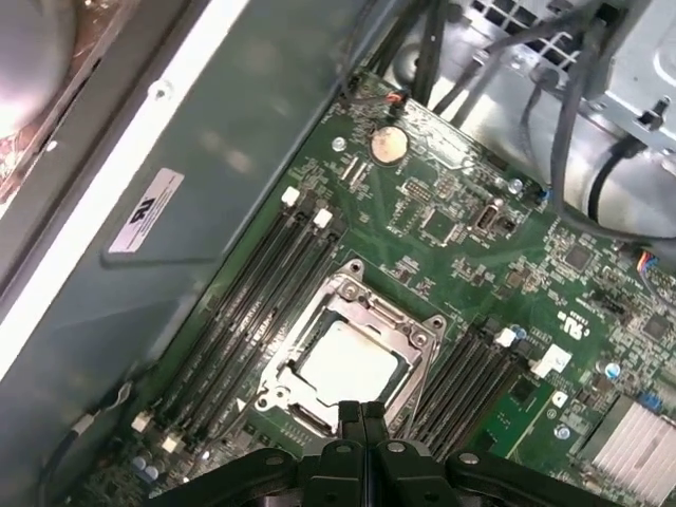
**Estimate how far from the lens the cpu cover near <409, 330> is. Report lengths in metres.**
0.232 metres

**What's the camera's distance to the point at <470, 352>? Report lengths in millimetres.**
232 millimetres

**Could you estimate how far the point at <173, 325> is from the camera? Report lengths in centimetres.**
23.6 centimetres

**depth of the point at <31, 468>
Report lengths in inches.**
6.9 inches

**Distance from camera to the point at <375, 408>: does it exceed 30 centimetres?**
no

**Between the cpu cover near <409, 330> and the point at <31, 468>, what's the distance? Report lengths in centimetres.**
18.5 centimetres

